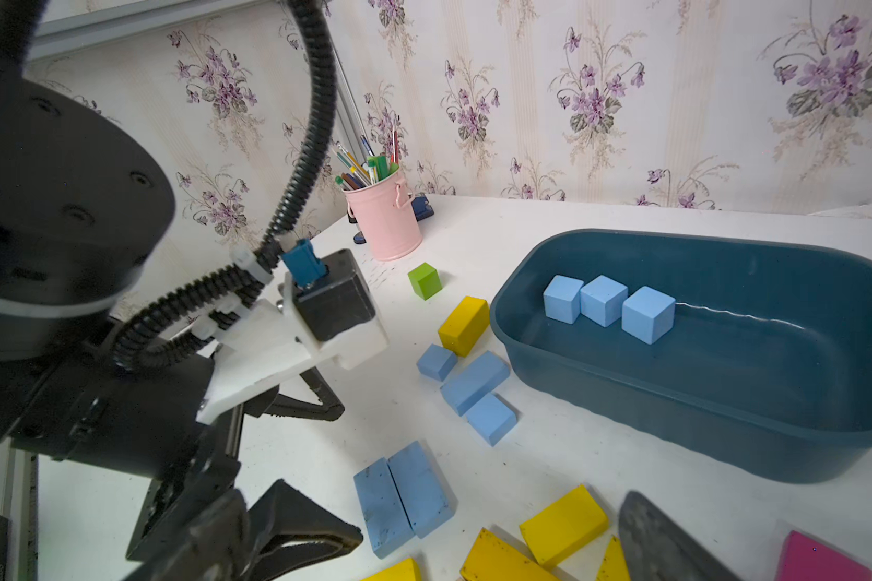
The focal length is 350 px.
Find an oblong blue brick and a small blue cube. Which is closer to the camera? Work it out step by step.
Oblong blue brick: at (427, 505), depth ≈ 25.2 cm
Small blue cube: at (649, 307), depth ≈ 30.8 cm
Comparison: 25.2 < 30.8
Closer: oblong blue brick
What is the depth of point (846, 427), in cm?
21.9
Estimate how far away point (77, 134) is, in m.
0.10
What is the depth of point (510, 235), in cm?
52.4
